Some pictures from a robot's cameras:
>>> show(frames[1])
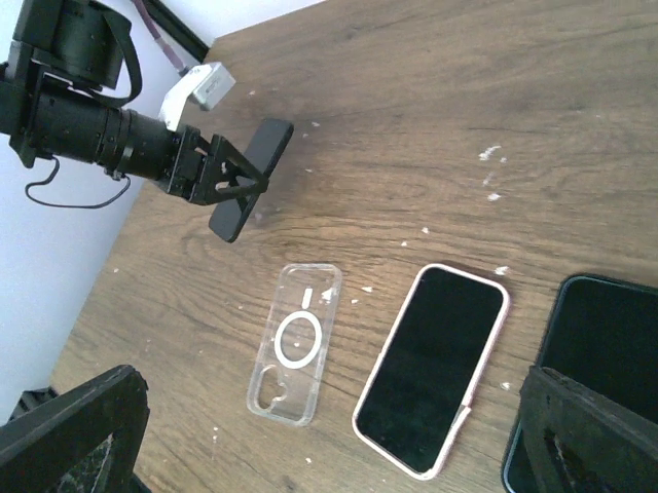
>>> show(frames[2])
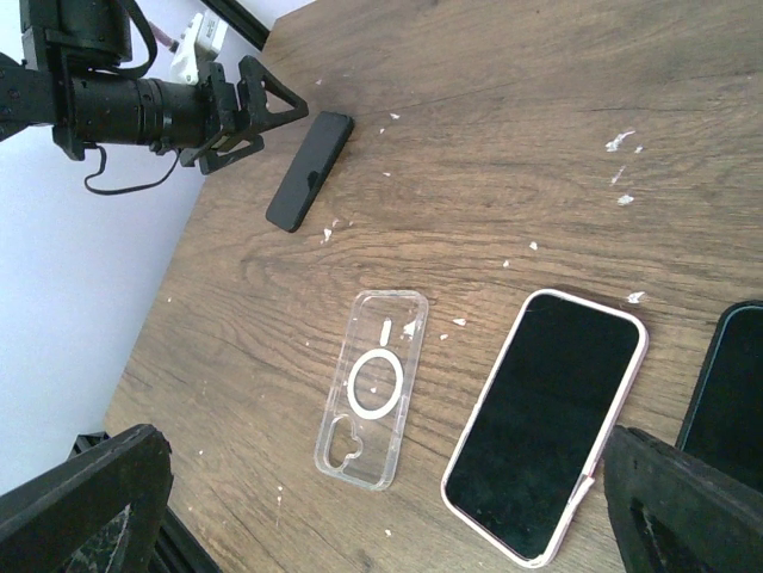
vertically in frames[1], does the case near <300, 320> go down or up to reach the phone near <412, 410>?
down
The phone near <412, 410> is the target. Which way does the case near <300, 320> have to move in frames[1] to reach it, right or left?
right
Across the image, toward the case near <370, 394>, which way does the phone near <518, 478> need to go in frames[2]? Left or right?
left
